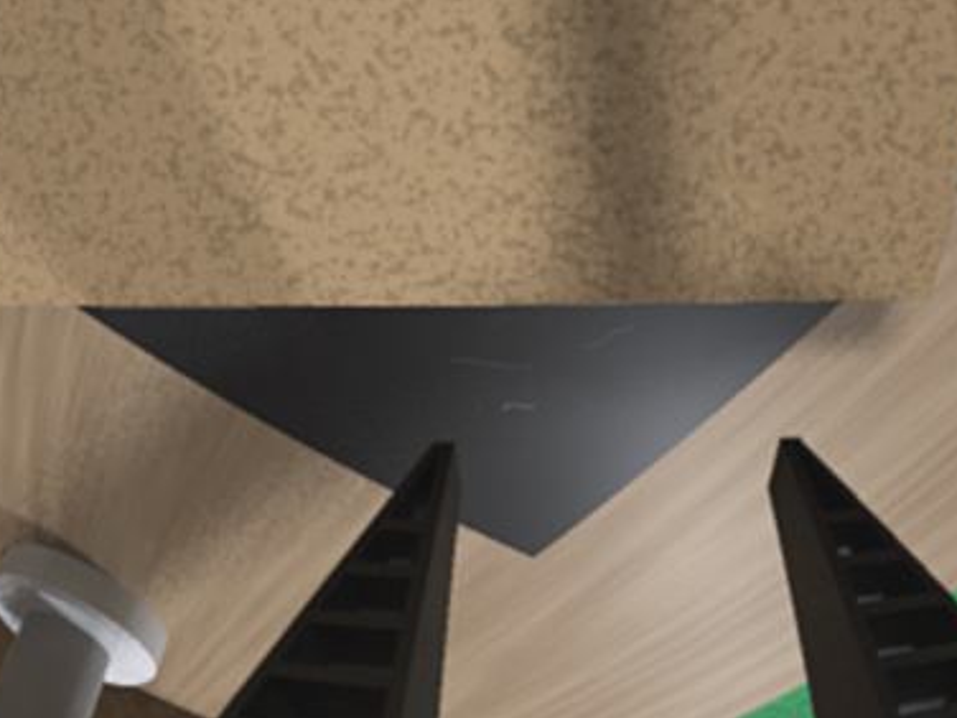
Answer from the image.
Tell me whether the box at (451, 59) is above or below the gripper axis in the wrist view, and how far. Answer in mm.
85 up
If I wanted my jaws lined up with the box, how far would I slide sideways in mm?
22 to the left
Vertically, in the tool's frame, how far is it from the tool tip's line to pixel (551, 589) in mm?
116 down
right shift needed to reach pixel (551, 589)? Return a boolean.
false
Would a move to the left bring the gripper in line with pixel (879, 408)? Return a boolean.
false
